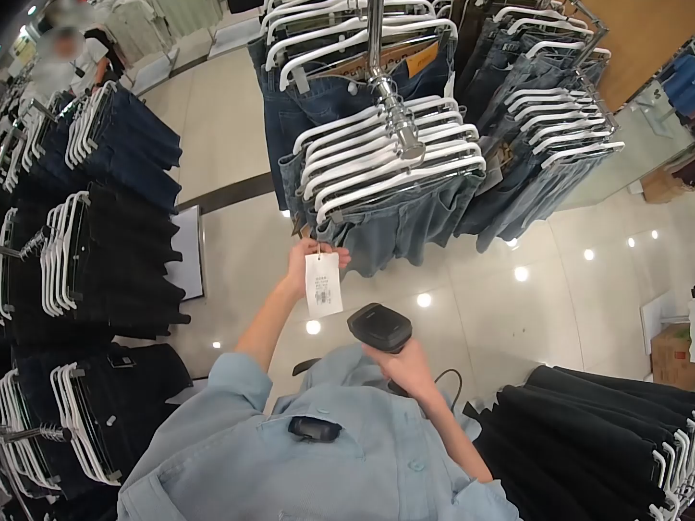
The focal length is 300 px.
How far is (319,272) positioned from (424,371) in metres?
0.298

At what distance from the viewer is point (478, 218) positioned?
37.79 inches

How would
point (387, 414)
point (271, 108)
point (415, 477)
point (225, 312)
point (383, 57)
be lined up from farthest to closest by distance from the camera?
point (225, 312) → point (271, 108) → point (383, 57) → point (387, 414) → point (415, 477)

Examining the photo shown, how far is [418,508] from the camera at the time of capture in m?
0.179

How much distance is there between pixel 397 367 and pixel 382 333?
0.184 feet

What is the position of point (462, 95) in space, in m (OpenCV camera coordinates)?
(0.316, -0.487, 0.717)

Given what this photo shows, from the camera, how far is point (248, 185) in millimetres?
1986

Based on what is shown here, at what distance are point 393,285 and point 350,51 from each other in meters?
1.261

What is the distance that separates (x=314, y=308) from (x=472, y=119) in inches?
25.59

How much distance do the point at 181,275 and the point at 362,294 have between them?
111.7 cm

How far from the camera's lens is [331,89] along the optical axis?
511 mm

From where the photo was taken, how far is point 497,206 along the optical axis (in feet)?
2.699

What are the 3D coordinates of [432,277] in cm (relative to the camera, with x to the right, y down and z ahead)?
(48.0, 9.3, 163.1)

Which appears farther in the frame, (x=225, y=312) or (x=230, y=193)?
(x=230, y=193)

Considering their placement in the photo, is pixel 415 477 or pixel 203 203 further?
pixel 203 203

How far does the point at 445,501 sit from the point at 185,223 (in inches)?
75.70

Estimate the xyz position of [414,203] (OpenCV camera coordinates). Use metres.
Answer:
(0.144, -0.126, 0.625)

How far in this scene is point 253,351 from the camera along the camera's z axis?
0.450 m

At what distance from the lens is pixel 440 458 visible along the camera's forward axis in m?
0.279

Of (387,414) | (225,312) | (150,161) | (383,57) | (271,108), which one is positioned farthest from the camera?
(225,312)

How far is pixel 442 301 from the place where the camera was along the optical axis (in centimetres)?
157.5

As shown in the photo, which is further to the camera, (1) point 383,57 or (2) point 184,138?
(2) point 184,138

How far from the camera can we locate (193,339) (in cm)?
153.2
